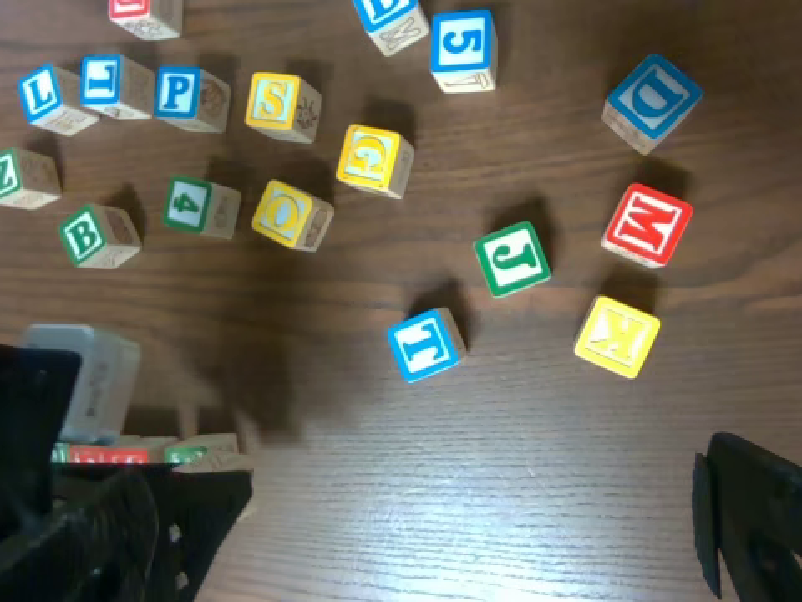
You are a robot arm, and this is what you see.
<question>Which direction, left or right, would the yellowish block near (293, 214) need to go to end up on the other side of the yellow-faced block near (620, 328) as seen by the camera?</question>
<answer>right</answer>
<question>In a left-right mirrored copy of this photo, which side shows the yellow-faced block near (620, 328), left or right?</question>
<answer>left</answer>
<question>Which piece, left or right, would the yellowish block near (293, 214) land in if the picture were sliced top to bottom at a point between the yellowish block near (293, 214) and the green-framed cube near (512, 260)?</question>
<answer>left</answer>
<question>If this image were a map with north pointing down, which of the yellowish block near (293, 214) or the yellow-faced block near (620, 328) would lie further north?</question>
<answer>the yellow-faced block</answer>
